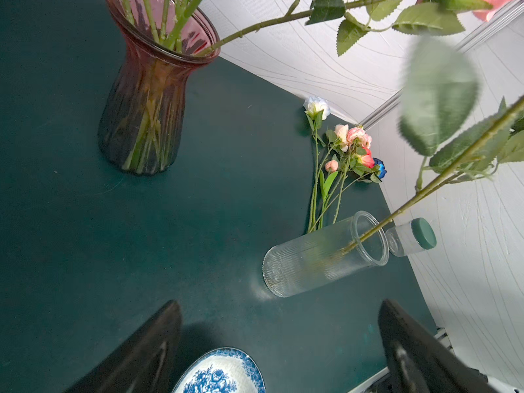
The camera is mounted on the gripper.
Laterally, the dark vase @ column 140, row 128 lies away from the gripper tips by 18 cm left.
The end effector points straight at the blue-and-white bowl @ column 225, row 371 after shifting 7 cm left and 23 cm down.
To line the gripper up with the dark vase @ column 140, row 128 in its own frame, it must move 3 cm up.
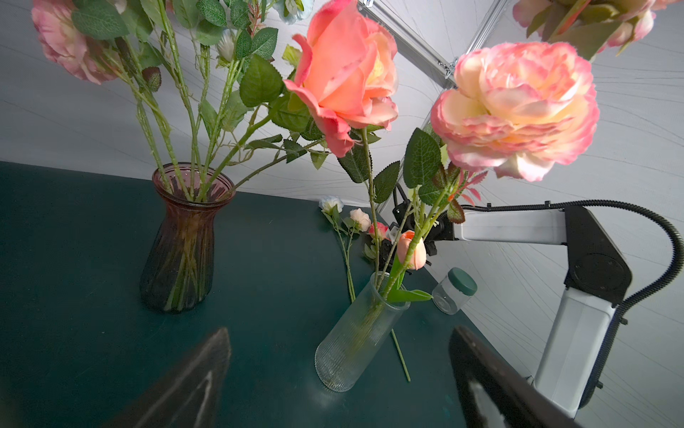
Laterally, the dark vase @ column 176, row 277 lies away from the gripper tips by 24 cm left.
